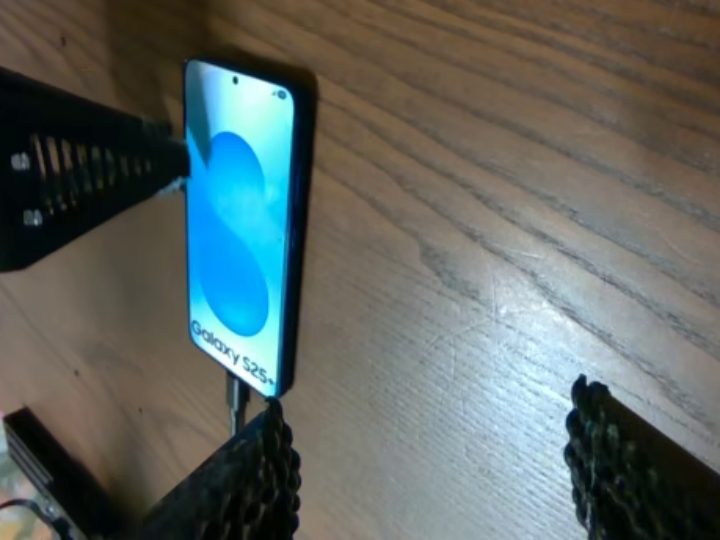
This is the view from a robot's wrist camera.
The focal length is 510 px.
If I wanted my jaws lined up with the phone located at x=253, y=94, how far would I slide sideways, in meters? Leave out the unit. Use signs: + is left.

0.066

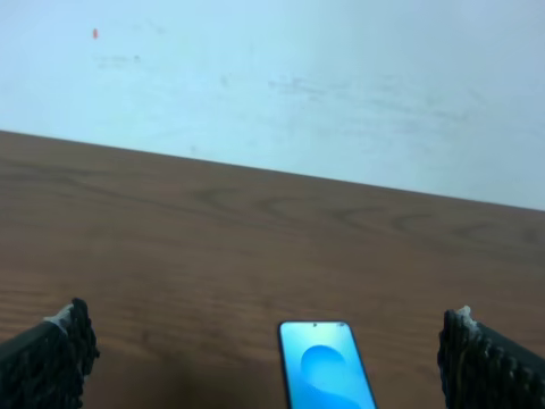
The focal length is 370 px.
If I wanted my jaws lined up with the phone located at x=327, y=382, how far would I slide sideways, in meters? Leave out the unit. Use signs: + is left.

-0.049

